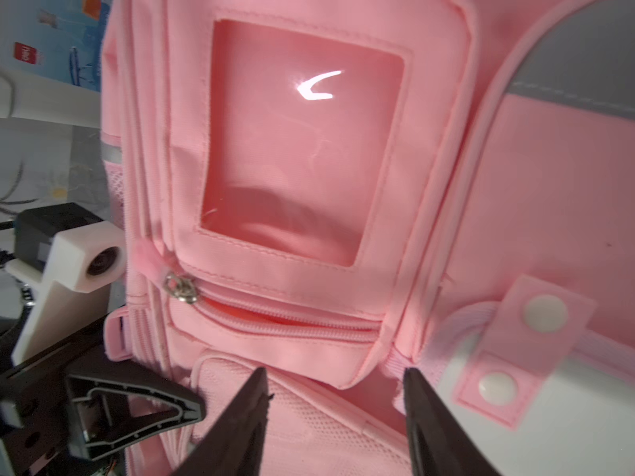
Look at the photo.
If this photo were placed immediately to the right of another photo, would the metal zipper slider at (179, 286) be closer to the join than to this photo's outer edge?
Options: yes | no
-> yes
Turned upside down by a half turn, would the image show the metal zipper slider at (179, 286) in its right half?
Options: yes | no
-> yes
